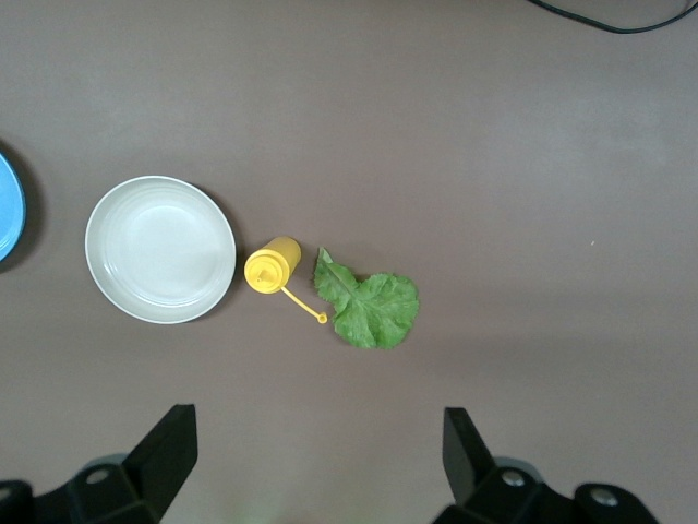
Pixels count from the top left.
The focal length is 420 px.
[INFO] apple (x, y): Apple not visible
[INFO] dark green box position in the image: Can't see any dark green box
[INFO] yellow squeeze bottle pixel: (271, 265)
[INFO] the green lettuce leaf z-depth: 57.9 centimeters
